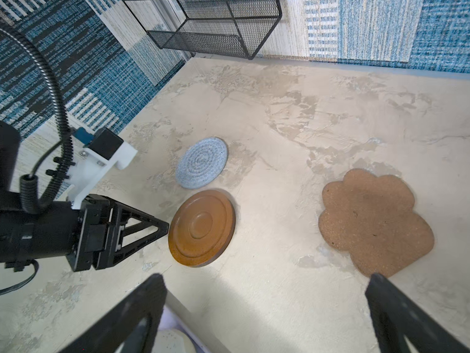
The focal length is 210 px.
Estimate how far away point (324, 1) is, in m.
0.382
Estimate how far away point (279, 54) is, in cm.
52.1
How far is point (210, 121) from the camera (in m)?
0.459
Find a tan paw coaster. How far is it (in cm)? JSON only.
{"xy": [375, 220], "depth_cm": 24.8}
